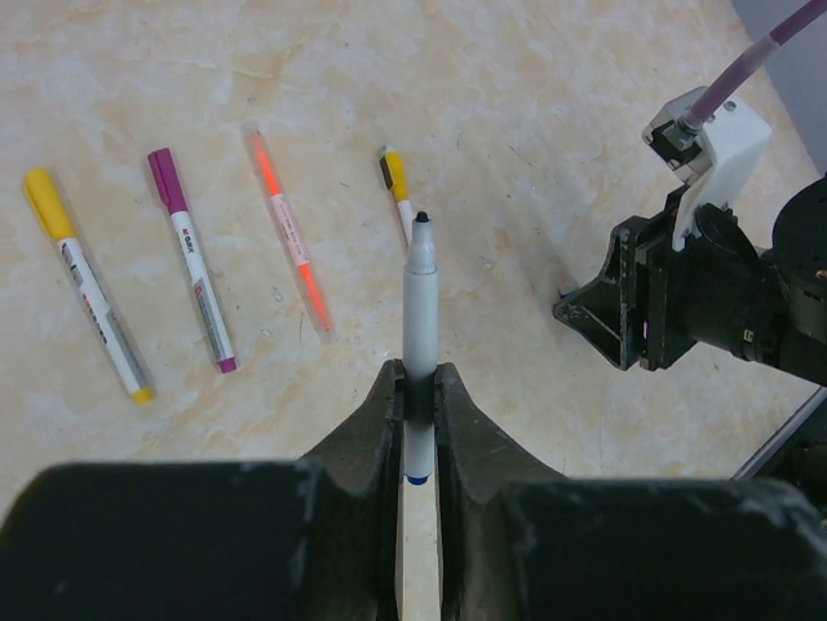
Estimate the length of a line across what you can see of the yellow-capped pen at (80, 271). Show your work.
Real size ≈ 14.1 cm
Endpoints: (30, 171), (145, 401)
Size in the image = √((145 - 30)² + (401 - 171)²) = 257 px
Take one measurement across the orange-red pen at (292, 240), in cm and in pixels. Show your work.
Real size ≈ 14.0 cm
Endpoints: (253, 133), (327, 332)
Size in the image = √((327 - 253)² + (332 - 133)²) = 212 px
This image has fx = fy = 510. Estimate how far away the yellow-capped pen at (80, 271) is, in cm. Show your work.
Depth = focal length · real size / size in the image = 510 · 14.1 / 257 = 28.0 cm
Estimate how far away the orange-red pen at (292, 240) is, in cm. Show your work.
Depth = focal length · real size / size in the image = 510 · 14.0 / 212 = 33.7 cm
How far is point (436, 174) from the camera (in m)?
0.379
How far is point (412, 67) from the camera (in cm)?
38.8
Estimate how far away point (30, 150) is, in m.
0.283
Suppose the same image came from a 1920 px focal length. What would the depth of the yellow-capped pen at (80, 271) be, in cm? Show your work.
Depth = focal length · real size / size in the image = 1920 · 14.1 / 257 = 105.3 cm
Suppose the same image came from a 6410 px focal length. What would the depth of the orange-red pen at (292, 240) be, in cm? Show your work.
Depth = focal length · real size / size in the image = 6410 · 14.0 / 212 = 423.3 cm
